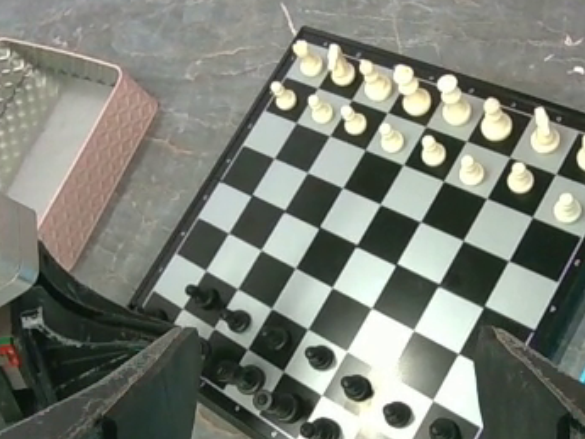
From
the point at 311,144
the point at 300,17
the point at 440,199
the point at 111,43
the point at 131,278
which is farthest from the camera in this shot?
the point at 111,43

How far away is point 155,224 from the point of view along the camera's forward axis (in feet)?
1.761

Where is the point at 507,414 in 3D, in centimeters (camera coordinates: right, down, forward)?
(4.0, 3.7, 12.0)

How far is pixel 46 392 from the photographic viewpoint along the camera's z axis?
0.358 metres

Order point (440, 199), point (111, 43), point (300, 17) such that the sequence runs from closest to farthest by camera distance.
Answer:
point (440, 199), point (300, 17), point (111, 43)

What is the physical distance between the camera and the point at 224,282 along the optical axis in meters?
0.469

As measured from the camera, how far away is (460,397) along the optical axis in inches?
14.72

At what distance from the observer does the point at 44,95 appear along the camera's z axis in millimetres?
650

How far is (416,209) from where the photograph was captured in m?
0.431

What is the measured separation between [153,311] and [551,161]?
0.291 m

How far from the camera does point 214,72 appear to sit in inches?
22.65

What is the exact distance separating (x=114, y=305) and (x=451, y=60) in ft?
0.956

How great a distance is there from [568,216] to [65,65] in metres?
0.459

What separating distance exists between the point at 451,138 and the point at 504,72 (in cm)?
6.9

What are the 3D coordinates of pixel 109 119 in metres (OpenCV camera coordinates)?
(-0.143, -0.078, 0.542)

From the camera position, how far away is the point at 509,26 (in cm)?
47.6

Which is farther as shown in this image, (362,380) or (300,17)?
(300,17)

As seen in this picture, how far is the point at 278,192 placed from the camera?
1.577 feet

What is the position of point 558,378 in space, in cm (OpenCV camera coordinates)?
(4.5, 2.7, 10.7)

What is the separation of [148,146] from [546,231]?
13.20 inches

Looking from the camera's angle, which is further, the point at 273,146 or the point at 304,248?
the point at 273,146

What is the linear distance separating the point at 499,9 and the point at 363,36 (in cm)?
10.5

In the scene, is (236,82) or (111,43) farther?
(111,43)
